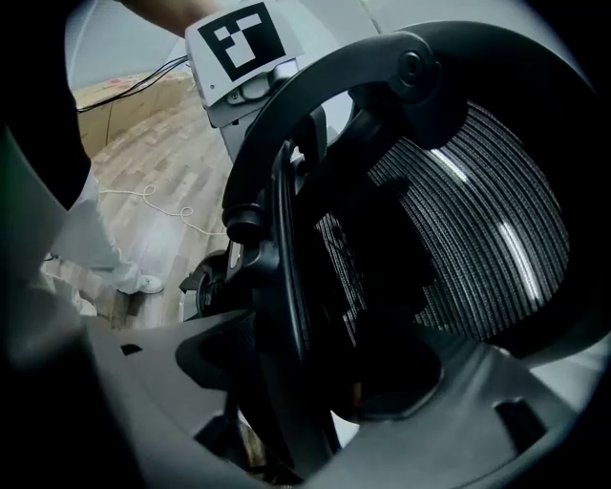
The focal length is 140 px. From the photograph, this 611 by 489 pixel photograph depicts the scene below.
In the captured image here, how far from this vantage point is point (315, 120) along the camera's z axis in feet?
0.46

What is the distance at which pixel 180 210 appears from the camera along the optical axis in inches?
36.50

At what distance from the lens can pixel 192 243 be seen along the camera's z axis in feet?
3.02

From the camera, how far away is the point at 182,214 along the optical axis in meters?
0.93

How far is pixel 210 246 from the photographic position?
3.371 feet

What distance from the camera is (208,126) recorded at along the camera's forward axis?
1554 millimetres

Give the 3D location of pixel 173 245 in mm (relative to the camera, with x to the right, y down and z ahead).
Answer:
(-924, 28, 795)

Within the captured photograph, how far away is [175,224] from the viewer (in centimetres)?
85.3

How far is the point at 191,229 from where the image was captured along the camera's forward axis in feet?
3.12

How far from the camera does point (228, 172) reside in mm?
1541
